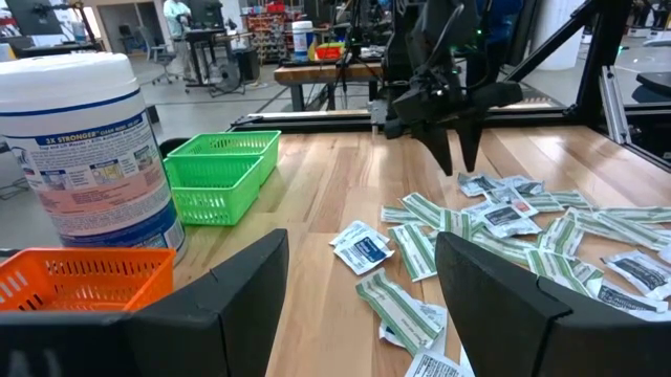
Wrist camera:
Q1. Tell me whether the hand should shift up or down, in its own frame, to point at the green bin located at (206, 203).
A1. For pointing at the green bin located at (206, 203), the required vertical shift in the tool frame is down.

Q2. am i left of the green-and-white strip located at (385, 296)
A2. yes

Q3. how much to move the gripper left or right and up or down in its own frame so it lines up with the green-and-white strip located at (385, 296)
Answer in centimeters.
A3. The gripper should go 3.2 centimeters right and 13.8 centimeters down.

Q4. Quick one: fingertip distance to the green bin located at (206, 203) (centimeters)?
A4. 35.4 centimeters, roughly.

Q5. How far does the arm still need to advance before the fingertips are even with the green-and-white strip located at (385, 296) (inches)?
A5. Estimated 6.3 inches.

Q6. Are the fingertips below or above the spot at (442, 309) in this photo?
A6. The fingertips appear above the spot at (442, 309) in the photo.

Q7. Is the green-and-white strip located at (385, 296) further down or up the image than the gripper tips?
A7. In the image, the green-and-white strip located at (385, 296) appears further down.

